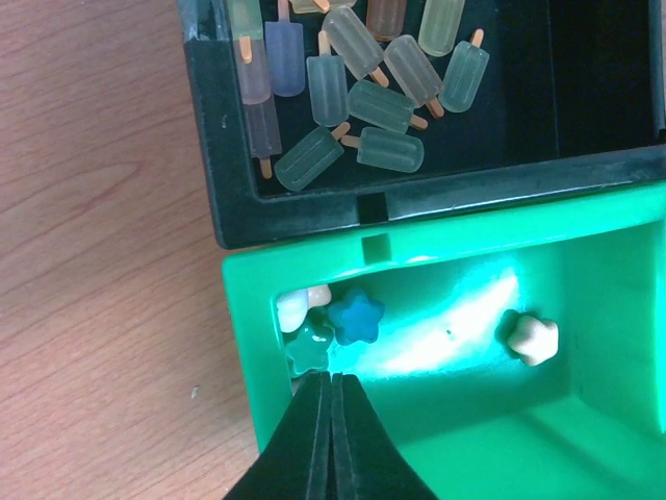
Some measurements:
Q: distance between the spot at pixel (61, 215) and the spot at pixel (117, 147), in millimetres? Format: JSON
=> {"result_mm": 32}
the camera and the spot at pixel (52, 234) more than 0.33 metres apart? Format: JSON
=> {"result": false}
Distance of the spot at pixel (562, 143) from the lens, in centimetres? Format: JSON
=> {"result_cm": 18.4}
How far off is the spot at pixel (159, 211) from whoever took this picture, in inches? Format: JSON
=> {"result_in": 6.1}
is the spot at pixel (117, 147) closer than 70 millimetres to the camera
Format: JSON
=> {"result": false}
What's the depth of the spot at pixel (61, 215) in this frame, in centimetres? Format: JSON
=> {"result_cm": 14.7}
